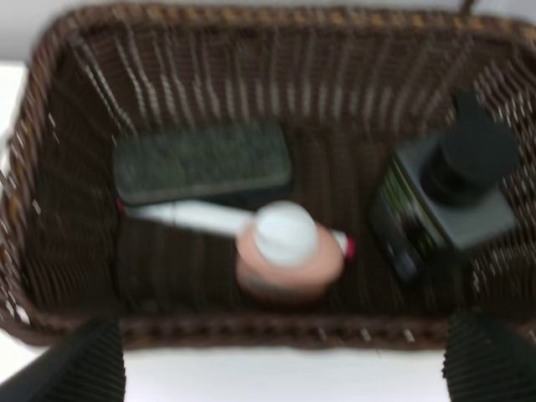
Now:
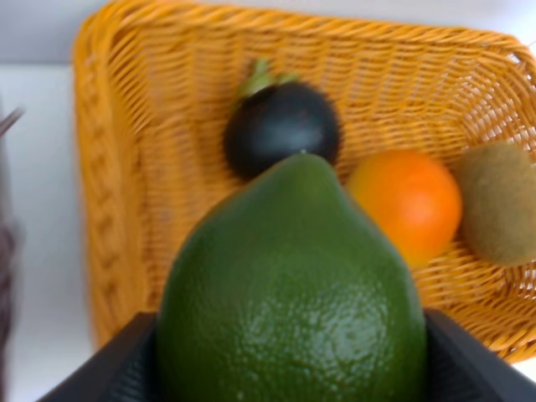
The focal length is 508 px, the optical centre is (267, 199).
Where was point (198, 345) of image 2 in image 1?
out of view
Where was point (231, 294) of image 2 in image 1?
out of view
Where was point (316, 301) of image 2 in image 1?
out of view
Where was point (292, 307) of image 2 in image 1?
out of view
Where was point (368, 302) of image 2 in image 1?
out of view
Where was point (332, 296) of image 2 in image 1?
out of view
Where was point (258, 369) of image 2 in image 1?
out of view
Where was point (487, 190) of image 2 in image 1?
out of view
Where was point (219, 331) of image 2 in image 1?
out of view
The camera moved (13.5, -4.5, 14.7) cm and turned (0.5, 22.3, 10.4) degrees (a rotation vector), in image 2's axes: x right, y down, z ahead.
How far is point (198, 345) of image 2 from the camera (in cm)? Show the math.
In image 1: out of view, so can't triangulate
Estimated depth ≈ 8.9 cm
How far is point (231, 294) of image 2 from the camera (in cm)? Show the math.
In image 1: out of view, so can't triangulate
Estimated depth ≈ 8.8 cm
